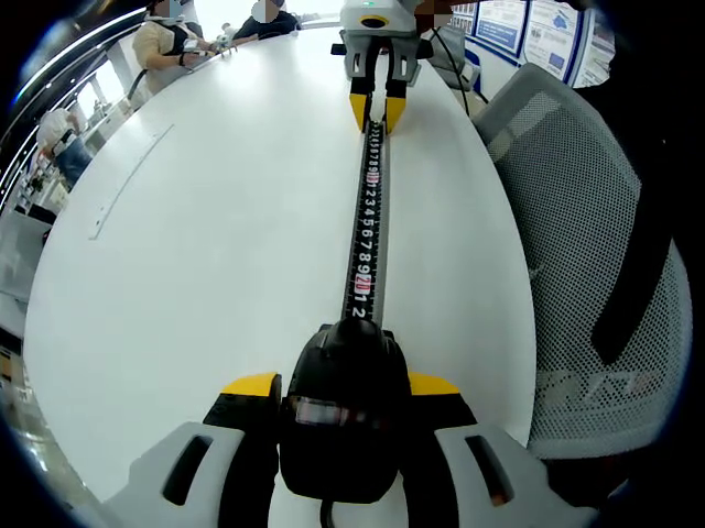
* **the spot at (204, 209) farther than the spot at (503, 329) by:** 0.055m.
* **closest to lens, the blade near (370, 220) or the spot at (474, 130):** The blade near (370, 220).
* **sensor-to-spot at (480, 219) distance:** 0.200m.
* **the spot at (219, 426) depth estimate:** 0.059m.
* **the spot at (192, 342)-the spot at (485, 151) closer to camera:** The spot at (192, 342).
